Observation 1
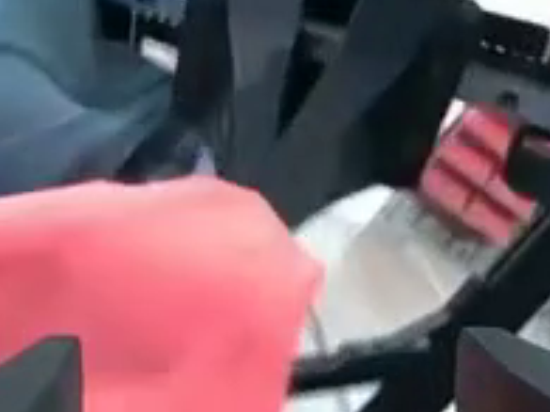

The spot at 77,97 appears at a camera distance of 241 mm.
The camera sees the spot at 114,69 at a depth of 257 mm.
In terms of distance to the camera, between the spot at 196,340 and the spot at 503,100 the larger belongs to the spot at 503,100.
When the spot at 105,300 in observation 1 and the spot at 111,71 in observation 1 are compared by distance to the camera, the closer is the spot at 105,300 in observation 1.
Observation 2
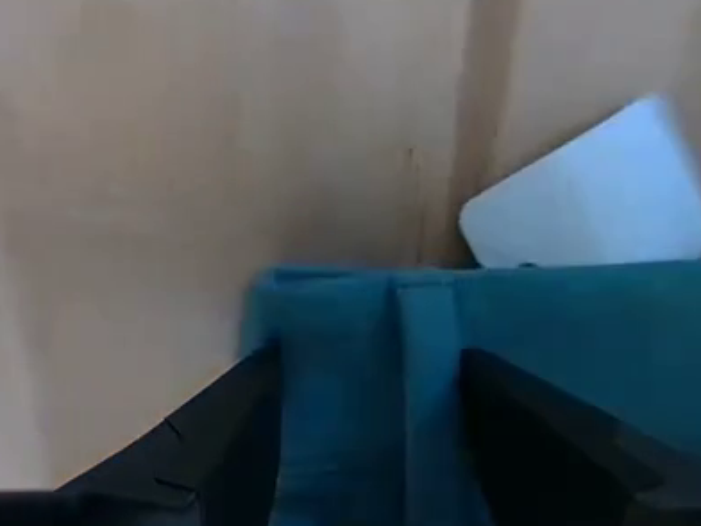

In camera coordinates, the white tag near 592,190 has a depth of 119 mm.
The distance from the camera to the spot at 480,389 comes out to 95 mm.
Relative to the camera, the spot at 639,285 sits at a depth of 107 mm.
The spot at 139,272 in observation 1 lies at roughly 173 mm from the camera.
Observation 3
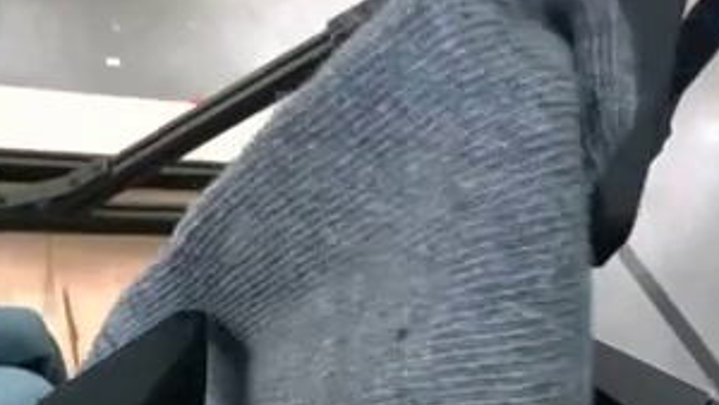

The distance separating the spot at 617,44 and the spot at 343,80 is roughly 27 mm.
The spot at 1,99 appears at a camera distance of 642 mm.
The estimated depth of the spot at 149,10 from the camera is 2228 mm.
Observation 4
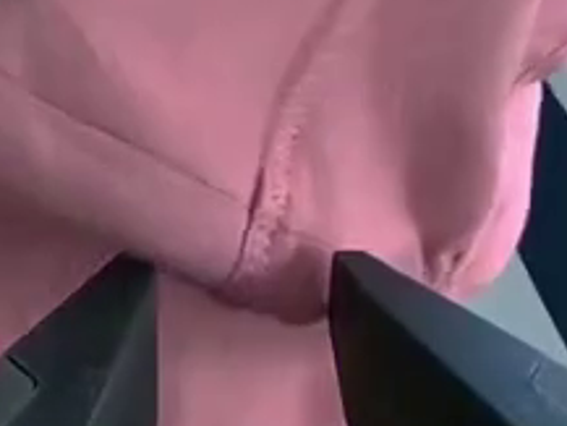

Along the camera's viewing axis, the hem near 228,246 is 105 mm out.
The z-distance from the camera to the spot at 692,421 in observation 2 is 108 mm.
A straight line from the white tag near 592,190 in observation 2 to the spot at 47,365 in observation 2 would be 120 mm long.
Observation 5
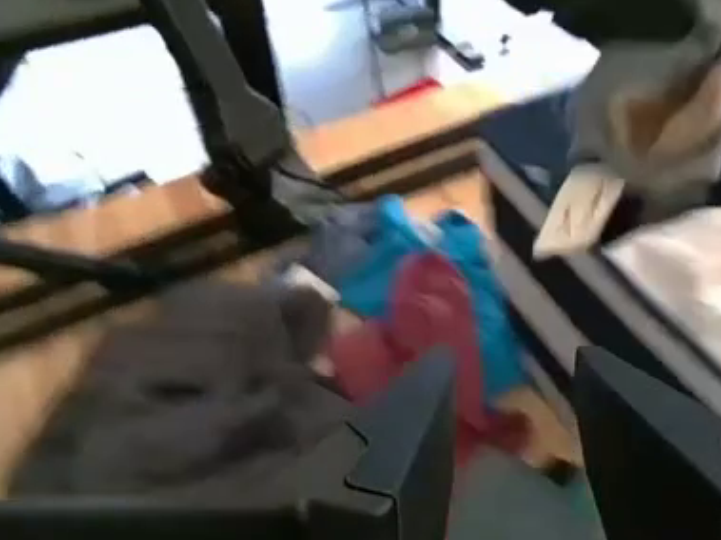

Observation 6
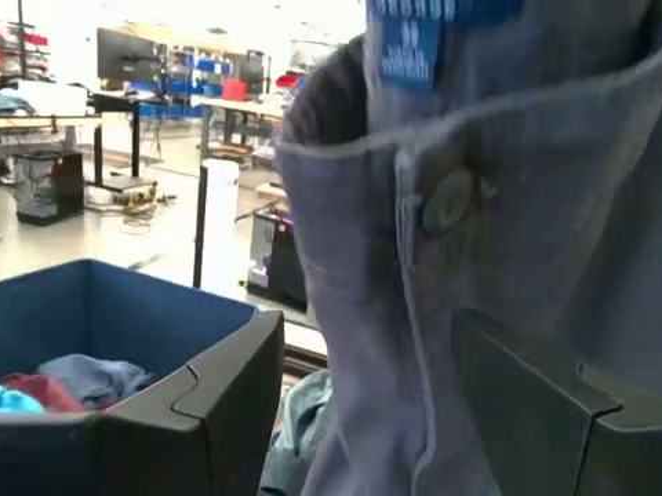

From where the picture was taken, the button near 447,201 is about 92 mm away.
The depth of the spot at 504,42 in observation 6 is 89 mm.
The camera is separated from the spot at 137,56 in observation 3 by 2032 mm.
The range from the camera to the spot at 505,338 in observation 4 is 83 mm.
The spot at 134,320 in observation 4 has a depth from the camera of 83 mm.
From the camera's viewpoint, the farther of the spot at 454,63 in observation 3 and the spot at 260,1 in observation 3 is the spot at 260,1 in observation 3.
